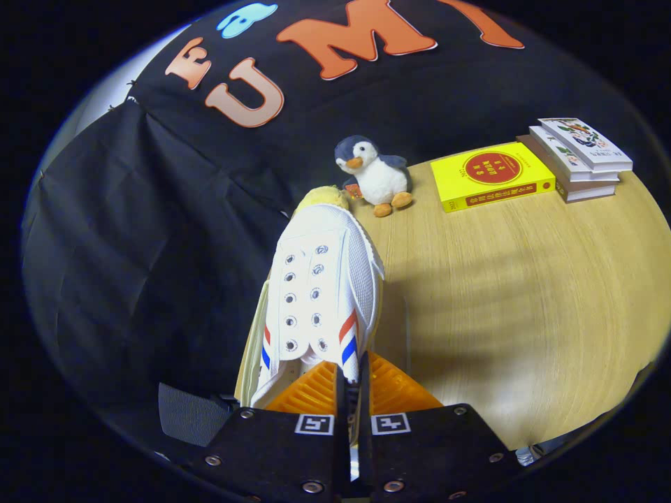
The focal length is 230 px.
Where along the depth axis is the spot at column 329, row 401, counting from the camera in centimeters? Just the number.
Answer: 8.3
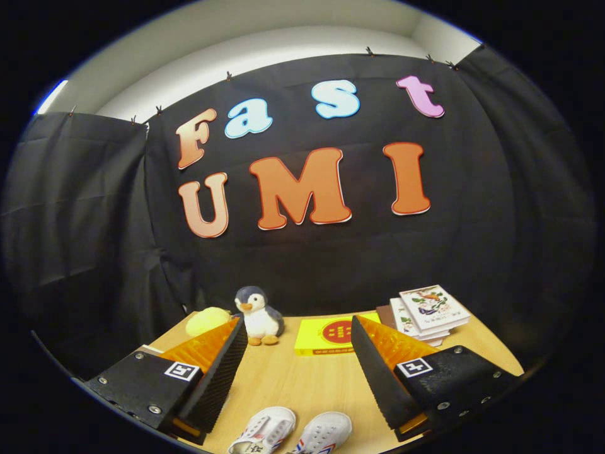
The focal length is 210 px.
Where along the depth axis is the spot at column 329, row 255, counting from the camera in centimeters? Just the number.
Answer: 76.1
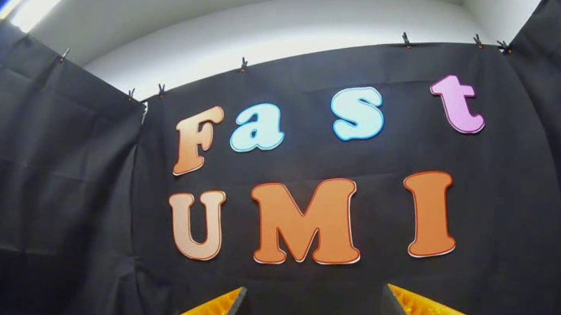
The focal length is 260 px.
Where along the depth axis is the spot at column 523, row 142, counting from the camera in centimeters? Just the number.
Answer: 61.4
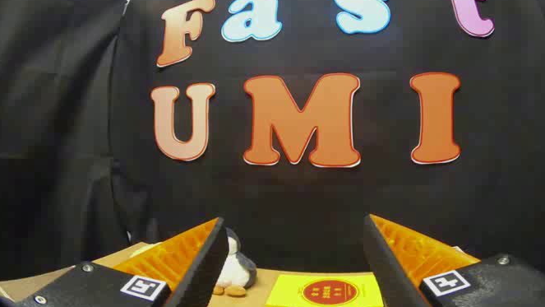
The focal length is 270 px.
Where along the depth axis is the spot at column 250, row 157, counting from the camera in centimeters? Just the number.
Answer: 86.7
